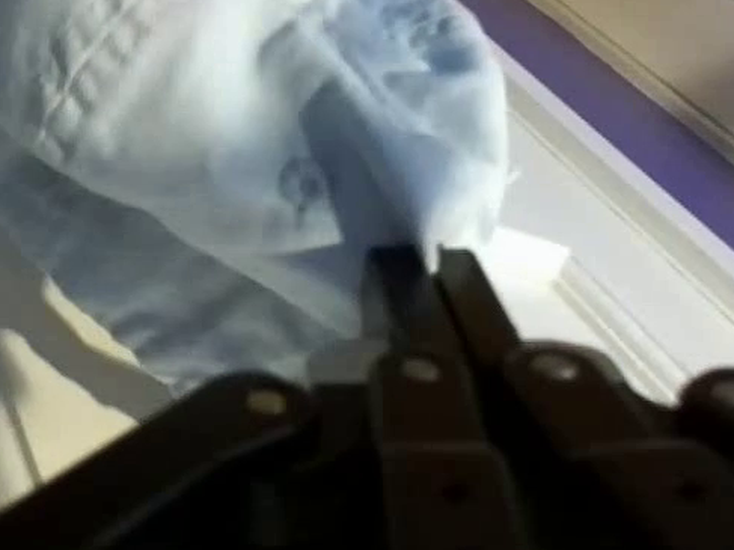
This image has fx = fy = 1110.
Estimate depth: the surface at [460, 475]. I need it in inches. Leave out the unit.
4.1
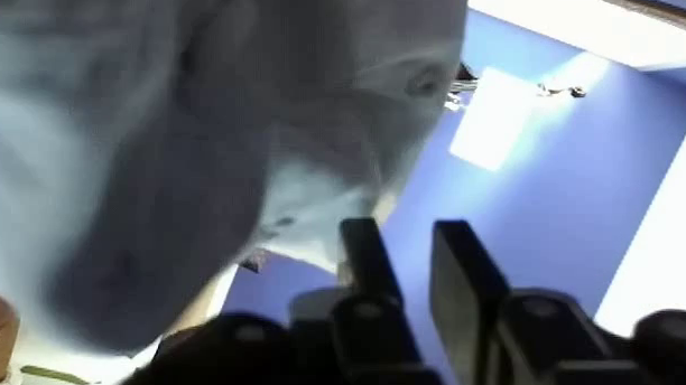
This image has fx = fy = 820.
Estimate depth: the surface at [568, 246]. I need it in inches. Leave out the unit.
106.1
